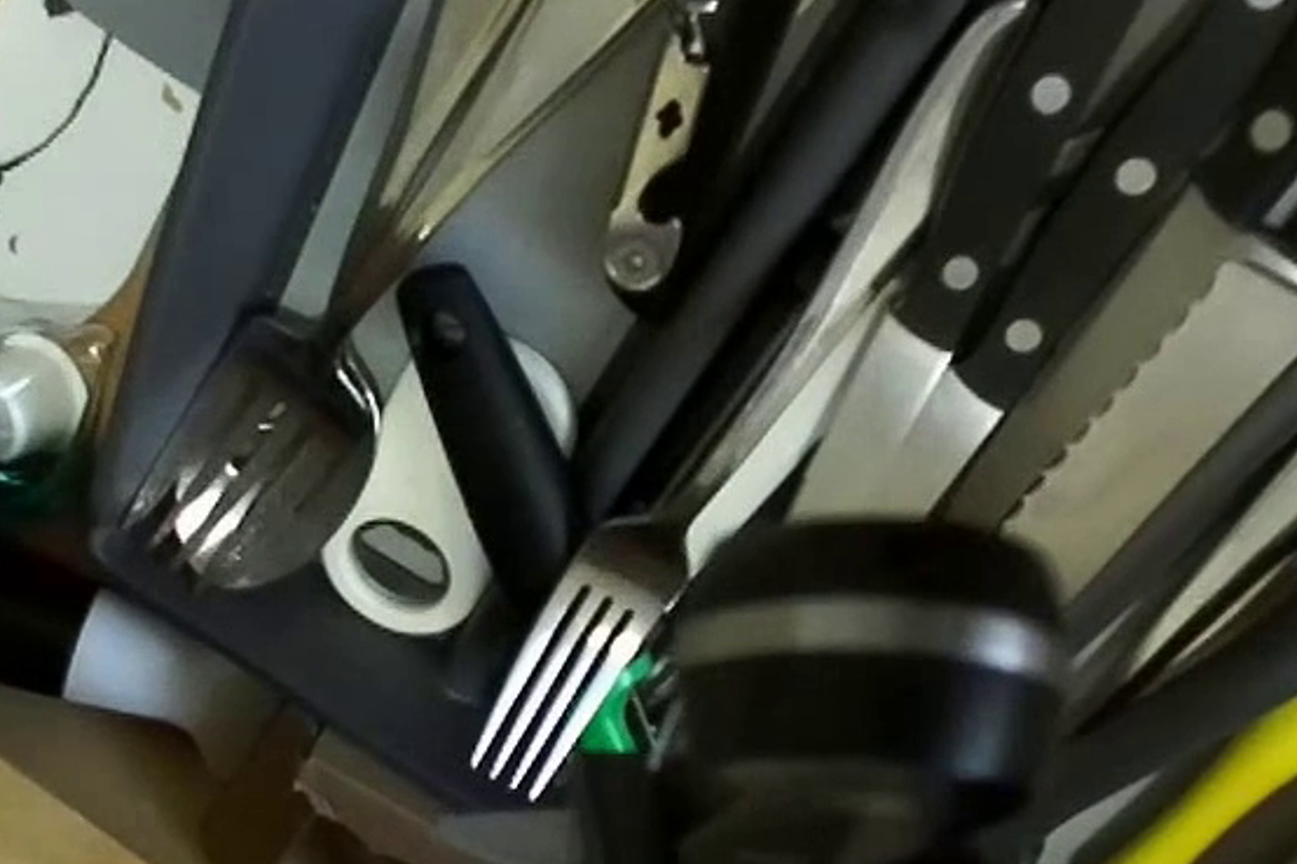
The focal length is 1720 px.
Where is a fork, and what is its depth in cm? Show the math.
Location: (640, 558)
Edge pixels: (490, 776), (944, 160)
Size in pixels = sqrt((944 - 490)^2 + (776 - 160)^2) = 765 px
Actual size: about 18.1 cm
Distance from the camera = focal length * actual size / size in pixels = 1720 * 18.1 / 765 = 40.7 cm
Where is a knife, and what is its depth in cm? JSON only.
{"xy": [1274, 230], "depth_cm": 32.6}
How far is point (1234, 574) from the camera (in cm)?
37.3
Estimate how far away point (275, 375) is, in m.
0.444
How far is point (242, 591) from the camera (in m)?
0.482
